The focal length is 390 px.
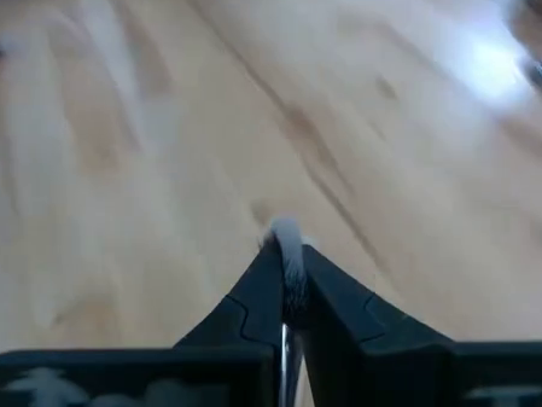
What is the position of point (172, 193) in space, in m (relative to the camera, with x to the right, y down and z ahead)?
(-0.063, -0.006, 0.247)

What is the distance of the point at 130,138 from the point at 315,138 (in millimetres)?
131

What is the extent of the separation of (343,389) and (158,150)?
0.230 meters

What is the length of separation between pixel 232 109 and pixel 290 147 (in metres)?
0.058

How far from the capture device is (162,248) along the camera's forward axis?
0.227 m

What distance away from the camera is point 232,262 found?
0.714ft

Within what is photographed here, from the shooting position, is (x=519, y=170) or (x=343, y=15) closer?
(x=519, y=170)

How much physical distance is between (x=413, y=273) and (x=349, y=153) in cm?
8.5

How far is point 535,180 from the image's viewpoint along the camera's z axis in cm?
22.9

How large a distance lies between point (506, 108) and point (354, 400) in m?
0.260

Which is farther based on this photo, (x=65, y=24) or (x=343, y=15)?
(x=65, y=24)

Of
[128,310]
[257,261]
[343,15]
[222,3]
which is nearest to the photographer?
[257,261]

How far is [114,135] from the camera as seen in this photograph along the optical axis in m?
0.281

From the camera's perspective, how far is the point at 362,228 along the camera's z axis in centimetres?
22.2

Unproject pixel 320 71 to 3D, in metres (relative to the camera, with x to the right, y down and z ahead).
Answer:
(0.037, -0.100, 0.298)

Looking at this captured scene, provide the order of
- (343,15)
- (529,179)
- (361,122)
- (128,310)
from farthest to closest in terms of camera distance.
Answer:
(343,15) > (361,122) > (529,179) > (128,310)

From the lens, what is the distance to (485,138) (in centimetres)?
24.9

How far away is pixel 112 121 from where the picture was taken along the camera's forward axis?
0.290 metres

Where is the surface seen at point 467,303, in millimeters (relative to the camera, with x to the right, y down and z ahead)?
(96, 49, 195)

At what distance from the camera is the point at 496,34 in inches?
11.88

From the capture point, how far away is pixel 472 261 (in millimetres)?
206

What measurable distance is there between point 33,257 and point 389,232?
0.209 m

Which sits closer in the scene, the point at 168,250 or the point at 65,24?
the point at 168,250
